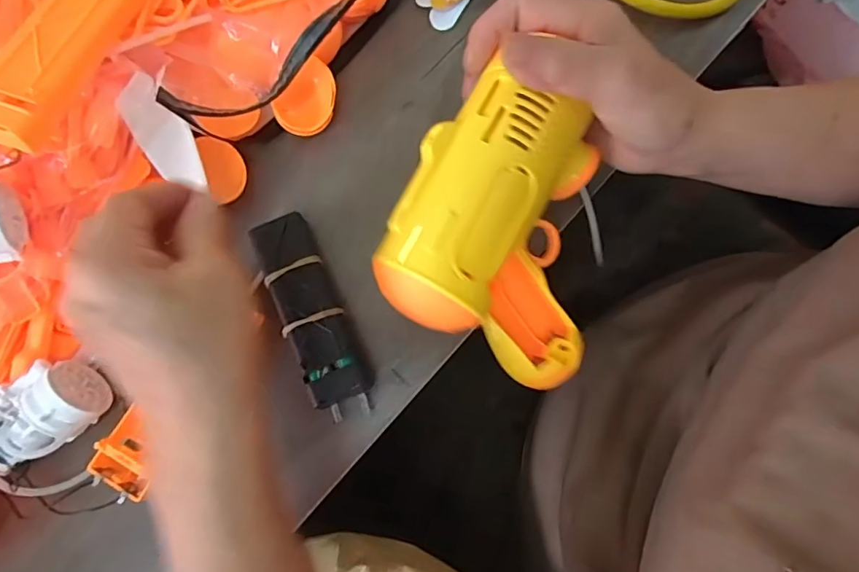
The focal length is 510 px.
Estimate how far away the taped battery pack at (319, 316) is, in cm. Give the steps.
Edges: (283, 215), (368, 409)
Actual size ≈ 11.8 cm
Size in pixels = √((368 − 283)² + (409 − 215)²) = 212 px
Depth = focal length × actual size / size in pixels = 510 × 11.8 / 212 = 28.4 cm
